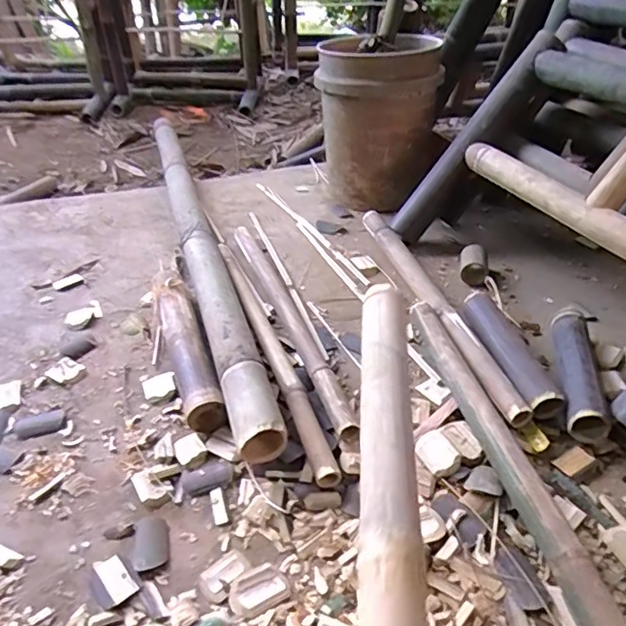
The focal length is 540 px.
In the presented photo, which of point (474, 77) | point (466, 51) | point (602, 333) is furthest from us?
point (474, 77)

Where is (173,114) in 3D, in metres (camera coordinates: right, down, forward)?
(-0.645, -0.919, 2.496)

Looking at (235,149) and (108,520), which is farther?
(235,149)

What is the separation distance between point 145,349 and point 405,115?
29.91 inches

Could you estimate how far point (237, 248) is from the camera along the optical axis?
1238mm

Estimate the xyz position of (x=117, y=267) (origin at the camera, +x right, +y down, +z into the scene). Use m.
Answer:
(-0.431, -0.101, 1.189)

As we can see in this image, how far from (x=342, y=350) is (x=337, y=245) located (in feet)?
1.118

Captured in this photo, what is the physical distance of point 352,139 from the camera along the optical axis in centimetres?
126.1

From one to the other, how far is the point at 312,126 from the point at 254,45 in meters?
0.540

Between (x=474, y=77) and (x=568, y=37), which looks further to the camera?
(x=474, y=77)

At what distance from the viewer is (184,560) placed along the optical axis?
647mm

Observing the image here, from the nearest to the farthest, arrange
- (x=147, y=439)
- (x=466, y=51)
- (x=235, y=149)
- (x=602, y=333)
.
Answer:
(x=147, y=439) < (x=602, y=333) < (x=466, y=51) < (x=235, y=149)

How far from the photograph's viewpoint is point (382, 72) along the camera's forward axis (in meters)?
1.180

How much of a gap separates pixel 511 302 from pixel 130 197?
40.72 inches

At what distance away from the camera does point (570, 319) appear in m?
0.896

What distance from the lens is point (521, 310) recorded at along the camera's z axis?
1003 millimetres

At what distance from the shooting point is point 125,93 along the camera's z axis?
2.533 meters

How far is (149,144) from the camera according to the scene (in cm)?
223.1

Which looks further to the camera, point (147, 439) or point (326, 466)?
point (147, 439)

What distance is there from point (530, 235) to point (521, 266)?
0.470 feet

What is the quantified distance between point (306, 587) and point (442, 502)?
0.201 m

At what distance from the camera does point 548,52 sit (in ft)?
3.482

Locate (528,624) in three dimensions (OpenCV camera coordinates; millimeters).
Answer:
(230, 332, 574)
